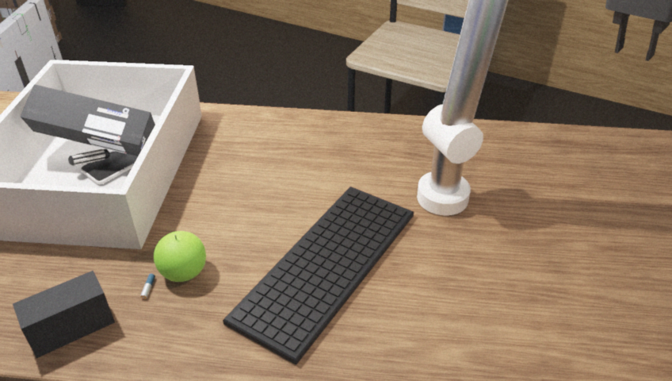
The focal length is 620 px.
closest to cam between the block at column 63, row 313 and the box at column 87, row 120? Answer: the block
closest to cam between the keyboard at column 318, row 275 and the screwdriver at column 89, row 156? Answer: the keyboard
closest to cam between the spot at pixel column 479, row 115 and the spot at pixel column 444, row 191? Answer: the spot at pixel column 444, row 191
